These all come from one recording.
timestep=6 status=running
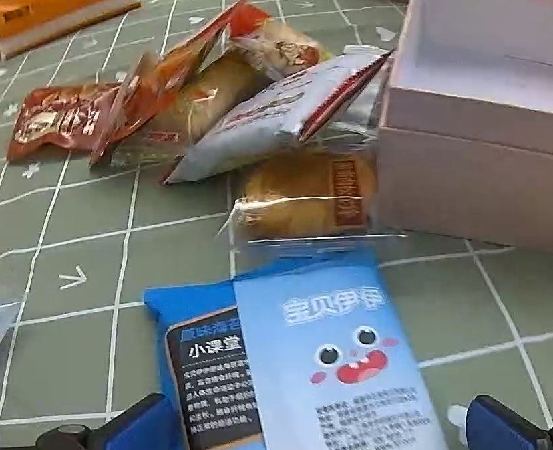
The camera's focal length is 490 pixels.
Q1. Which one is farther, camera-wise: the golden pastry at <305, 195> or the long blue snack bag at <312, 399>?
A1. The golden pastry is more distant.

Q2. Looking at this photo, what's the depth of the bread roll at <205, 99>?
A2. Roughly 26.8 centimeters from the viewpoint.

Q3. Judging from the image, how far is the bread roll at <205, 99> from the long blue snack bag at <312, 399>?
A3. I get 18.4 centimeters.

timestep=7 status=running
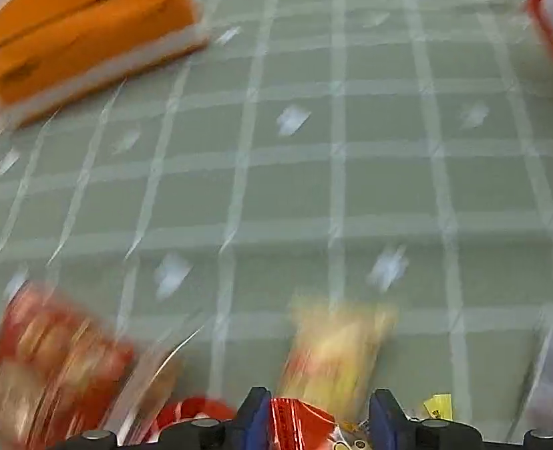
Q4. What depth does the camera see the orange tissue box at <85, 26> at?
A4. Depth: 28.6 centimeters.

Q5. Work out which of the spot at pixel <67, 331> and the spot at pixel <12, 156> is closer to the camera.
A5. The spot at pixel <67, 331>, by the look of it.

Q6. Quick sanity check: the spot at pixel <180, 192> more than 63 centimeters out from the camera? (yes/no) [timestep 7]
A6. no

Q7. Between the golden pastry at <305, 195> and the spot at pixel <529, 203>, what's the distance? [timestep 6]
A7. 8.9 centimeters or so.

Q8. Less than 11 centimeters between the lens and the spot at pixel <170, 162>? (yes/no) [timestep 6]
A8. no

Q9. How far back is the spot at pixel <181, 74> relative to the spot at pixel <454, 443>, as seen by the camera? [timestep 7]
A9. Looks like 23.2 centimeters.

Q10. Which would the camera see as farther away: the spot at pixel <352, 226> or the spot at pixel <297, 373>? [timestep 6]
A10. My answer is the spot at pixel <352, 226>.

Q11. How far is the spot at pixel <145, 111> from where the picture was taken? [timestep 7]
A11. Around 30.1 centimeters.

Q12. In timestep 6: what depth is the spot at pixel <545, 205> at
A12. Estimated at 17.7 centimeters.

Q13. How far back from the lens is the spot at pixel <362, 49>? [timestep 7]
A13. That's 29.3 centimeters.

